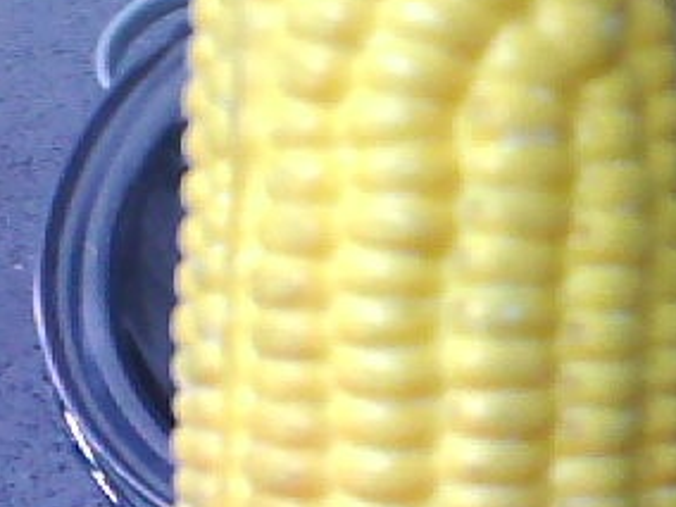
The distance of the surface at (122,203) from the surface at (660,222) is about 12.2 inches.
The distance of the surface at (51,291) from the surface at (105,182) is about 1.8 inches.
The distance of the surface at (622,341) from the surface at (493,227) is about 0.5 inches.
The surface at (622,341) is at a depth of 3.4 inches.
